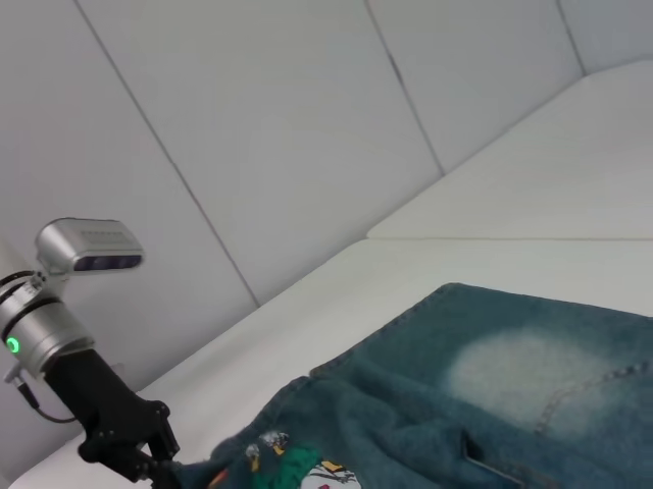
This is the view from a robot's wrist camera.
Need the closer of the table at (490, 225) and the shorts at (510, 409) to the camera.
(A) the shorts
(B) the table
A
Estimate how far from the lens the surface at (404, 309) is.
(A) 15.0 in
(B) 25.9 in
B
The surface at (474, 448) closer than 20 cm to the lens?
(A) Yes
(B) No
B
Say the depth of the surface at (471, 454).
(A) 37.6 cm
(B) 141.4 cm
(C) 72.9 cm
A
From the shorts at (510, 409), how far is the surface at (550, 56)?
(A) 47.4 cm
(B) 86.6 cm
B
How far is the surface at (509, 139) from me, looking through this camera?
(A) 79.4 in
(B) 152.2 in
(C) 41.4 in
C
